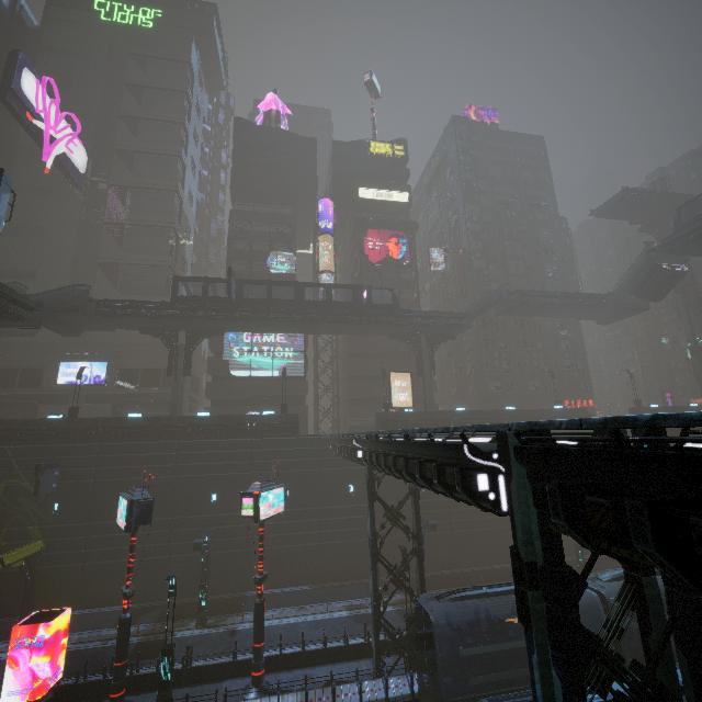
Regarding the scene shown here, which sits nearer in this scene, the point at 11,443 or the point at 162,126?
the point at 11,443

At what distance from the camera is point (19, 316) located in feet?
76.8

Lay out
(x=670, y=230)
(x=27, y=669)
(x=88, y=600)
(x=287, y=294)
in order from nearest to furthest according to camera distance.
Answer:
1. (x=27, y=669)
2. (x=88, y=600)
3. (x=287, y=294)
4. (x=670, y=230)

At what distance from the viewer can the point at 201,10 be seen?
199ft

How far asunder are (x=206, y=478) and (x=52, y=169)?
1973 inches

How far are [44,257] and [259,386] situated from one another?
33.4m

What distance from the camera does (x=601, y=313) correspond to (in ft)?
148

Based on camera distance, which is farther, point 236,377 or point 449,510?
point 236,377

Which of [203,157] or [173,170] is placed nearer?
[173,170]

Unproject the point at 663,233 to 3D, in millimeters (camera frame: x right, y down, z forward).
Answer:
(45009, -17007, 50625)

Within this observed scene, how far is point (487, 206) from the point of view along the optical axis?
2185 inches

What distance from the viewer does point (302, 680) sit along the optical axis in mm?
17766

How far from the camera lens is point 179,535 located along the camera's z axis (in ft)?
92.5

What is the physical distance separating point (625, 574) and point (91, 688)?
23781 millimetres

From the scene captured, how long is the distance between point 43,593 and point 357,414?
102 feet

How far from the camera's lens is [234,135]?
49.9m

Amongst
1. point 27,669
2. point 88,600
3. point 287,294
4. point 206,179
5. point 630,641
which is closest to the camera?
point 630,641

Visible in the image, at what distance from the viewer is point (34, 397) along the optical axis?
4184 cm

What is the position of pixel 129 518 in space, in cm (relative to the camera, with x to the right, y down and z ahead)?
(-1052, 796, 1670)

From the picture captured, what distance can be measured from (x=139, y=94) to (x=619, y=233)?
95.5 metres

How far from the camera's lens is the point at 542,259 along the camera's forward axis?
176 ft

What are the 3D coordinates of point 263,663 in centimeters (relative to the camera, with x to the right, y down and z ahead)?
(-432, 1546, 1739)

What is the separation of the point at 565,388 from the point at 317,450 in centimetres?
3723
